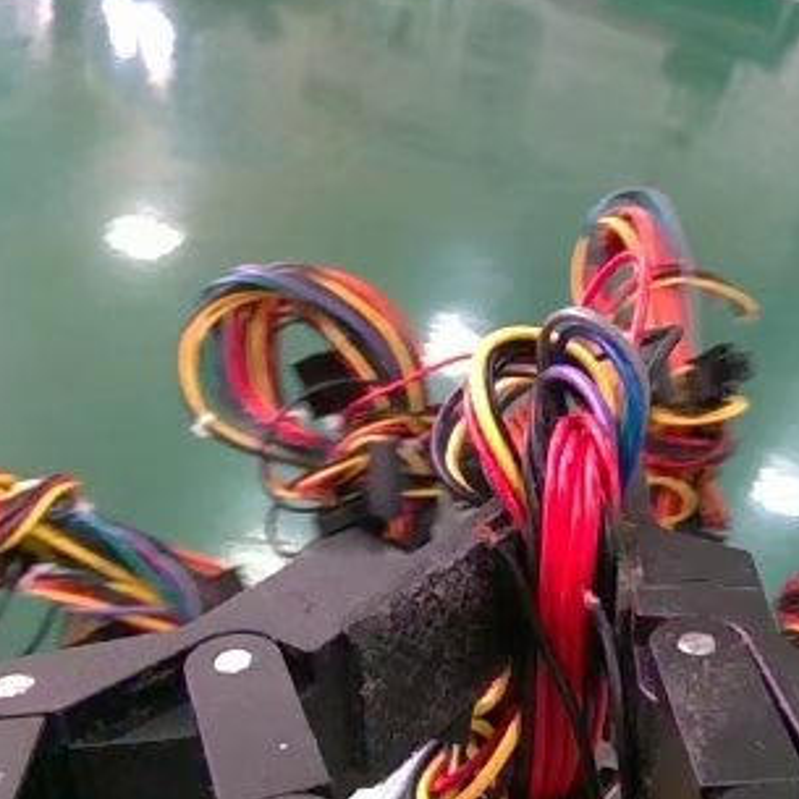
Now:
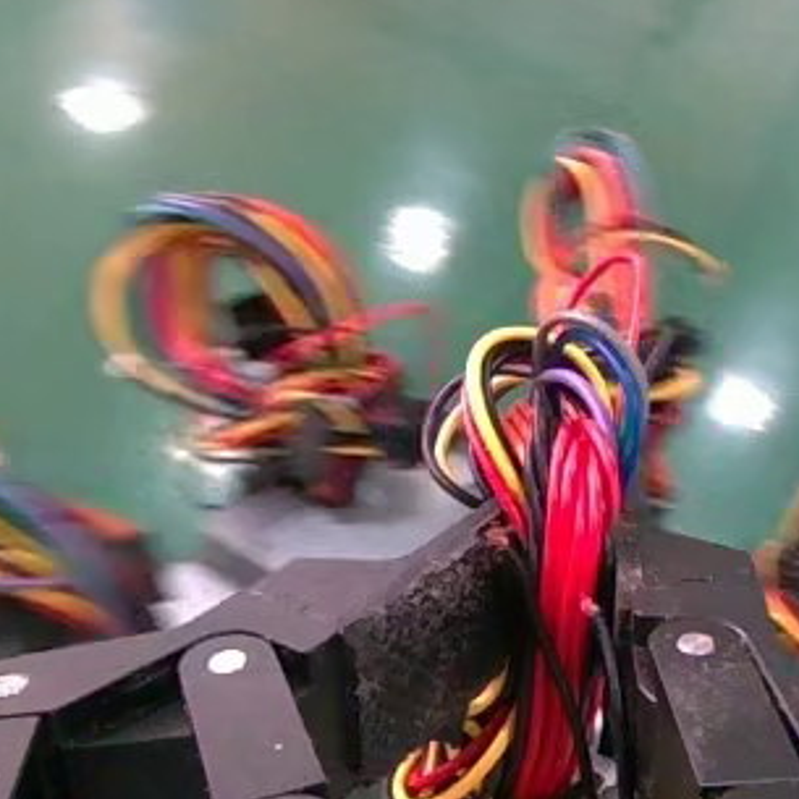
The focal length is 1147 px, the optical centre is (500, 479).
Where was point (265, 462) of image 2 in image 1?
[342, 507]
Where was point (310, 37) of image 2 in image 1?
[343, 157]
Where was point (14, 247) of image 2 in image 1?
[69, 368]
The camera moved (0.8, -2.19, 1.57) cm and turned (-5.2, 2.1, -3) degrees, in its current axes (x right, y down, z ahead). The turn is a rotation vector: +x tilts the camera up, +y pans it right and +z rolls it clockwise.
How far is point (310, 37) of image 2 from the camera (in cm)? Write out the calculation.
Match in image 1: (343, 157)
Lens distortion: small
With the camera's turn undone = (343, 157) rotated by (5.2, -2.1, 3) degrees = (315, 30)
Disparity in y = 30 - 37 = -7 px, too small to triangulate
Depth by eye ≈ 247.4 cm
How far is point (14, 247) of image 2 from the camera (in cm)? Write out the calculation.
Match in image 1: (69, 368)
Lens distortion: small
With the camera's turn undone = (69, 368) rotated by (5.2, -2.1, 3) degrees = (23, 235)
Disparity in y = 235 - 247 = -12 px
Pixels from centre = 235 - 479 = -244 px
Depth = (focal length × move down - pixels from centre × move ahead) / disparity = (1147 × (-2.19) - (-244) × 1.57) / (-12) = (-2511.93 - (-383.08)) / (-12) = -2128.85 / (-12) = 177.4 cm
